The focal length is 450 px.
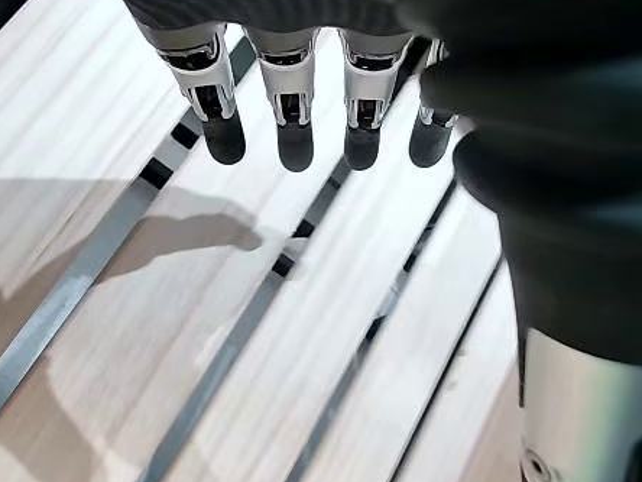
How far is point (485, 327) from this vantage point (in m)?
0.30

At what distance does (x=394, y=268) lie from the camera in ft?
0.85

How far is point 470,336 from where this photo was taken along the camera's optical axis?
0.959 ft

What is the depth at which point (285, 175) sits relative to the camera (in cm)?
22.3

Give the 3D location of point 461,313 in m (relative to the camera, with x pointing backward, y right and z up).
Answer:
(-0.287, 0.090, -0.047)

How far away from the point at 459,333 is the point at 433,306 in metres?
0.03

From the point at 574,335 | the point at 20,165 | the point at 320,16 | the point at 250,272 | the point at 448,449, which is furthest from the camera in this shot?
the point at 448,449

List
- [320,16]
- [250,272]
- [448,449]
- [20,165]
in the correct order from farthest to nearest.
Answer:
[448,449] > [250,272] > [20,165] > [320,16]

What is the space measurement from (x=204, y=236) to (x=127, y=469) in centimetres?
10.6

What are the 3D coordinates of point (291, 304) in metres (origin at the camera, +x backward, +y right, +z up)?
(-0.230, -0.015, -0.033)

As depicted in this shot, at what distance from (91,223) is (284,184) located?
0.09 m

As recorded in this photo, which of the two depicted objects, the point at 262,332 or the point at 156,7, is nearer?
the point at 156,7

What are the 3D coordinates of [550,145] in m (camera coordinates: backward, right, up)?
(-0.052, 0.026, 0.011)

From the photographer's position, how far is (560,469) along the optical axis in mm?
71

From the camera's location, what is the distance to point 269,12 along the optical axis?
0.08m

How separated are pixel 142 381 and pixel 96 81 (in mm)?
124

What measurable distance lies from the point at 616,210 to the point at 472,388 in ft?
0.91

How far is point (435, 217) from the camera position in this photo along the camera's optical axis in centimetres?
27.0

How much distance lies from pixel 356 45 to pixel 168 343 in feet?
0.48

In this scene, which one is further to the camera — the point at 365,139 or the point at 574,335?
the point at 365,139

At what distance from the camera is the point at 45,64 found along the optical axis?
170mm

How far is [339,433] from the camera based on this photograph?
0.25m
